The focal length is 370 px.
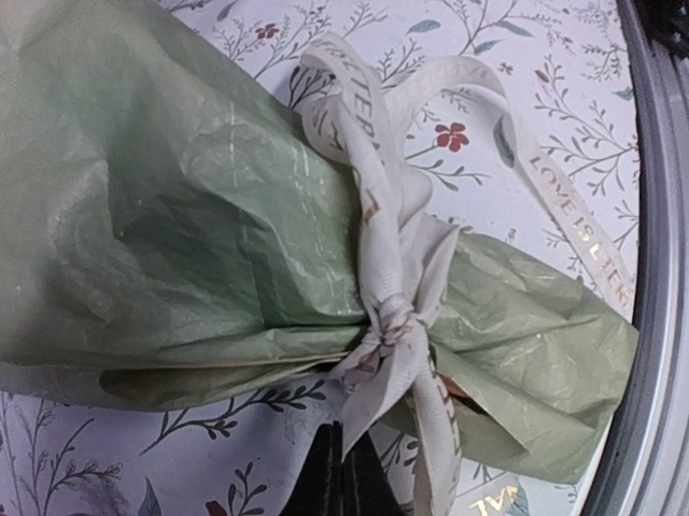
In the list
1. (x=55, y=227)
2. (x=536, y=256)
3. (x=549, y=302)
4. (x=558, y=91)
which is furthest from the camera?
(x=558, y=91)

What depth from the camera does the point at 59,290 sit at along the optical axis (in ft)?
0.268

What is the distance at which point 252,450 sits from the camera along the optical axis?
127 millimetres

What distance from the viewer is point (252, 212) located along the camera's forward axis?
89 millimetres

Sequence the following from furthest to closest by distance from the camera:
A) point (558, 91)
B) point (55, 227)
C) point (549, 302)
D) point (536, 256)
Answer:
1. point (558, 91)
2. point (536, 256)
3. point (549, 302)
4. point (55, 227)

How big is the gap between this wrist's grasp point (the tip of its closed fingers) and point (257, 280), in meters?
0.050

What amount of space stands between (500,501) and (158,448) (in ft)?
0.477

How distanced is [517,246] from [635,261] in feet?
0.256

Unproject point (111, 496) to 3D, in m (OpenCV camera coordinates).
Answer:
(-0.102, 0.108, 0.116)

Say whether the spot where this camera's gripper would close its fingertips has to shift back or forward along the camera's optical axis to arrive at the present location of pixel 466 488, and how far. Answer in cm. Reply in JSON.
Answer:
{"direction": "forward", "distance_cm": 3.0}

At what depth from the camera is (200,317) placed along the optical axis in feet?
0.328

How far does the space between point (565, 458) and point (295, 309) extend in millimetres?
104

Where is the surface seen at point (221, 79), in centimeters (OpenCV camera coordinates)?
(-3.5, -5.0, 9.4)

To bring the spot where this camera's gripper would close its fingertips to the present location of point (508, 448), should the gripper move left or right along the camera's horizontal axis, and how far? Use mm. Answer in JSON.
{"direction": "right", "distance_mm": 51}

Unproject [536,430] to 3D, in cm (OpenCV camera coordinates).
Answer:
(5.8, 5.3, 9.0)

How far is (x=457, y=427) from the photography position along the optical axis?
0.098 m

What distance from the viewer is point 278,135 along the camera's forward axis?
95mm

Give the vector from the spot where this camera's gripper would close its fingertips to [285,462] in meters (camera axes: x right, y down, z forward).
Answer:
(-0.022, 0.030, 0.032)

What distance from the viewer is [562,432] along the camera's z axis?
9.1 centimetres

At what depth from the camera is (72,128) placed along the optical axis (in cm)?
8.1

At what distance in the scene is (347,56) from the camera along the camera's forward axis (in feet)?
0.390

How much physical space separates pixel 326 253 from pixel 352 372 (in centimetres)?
3.2

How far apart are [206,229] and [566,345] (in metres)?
0.121

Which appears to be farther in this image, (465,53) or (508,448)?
(465,53)

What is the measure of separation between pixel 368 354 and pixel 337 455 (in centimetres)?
2.7

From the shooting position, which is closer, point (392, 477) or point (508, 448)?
point (508, 448)

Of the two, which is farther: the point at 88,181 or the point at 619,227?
the point at 619,227
